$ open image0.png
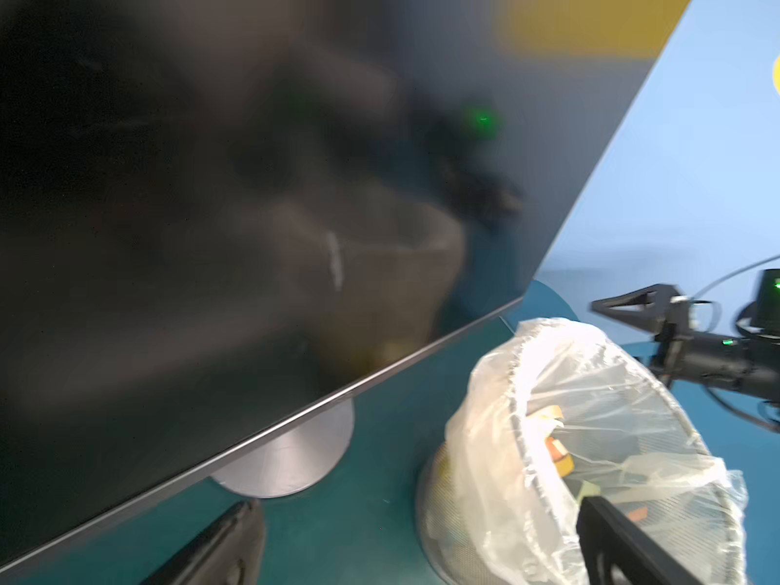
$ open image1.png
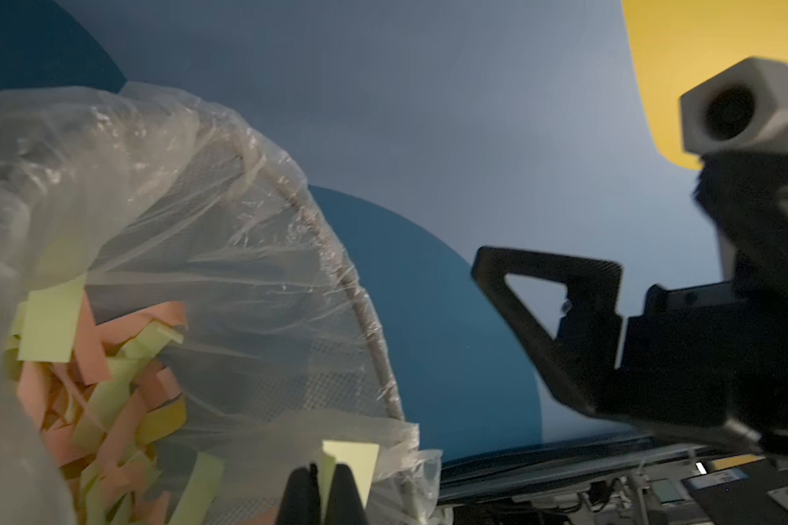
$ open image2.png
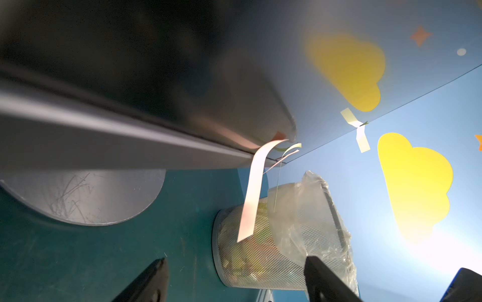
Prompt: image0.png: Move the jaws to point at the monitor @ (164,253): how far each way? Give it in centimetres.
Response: Left by 8.9 centimeters; up by 5.4 centimeters

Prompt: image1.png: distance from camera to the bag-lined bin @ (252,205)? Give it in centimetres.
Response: 22.8 centimeters

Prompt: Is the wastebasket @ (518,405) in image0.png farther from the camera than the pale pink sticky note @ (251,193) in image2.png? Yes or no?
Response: Yes

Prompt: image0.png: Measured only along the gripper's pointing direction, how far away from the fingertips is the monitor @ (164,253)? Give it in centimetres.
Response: 4.6 centimeters

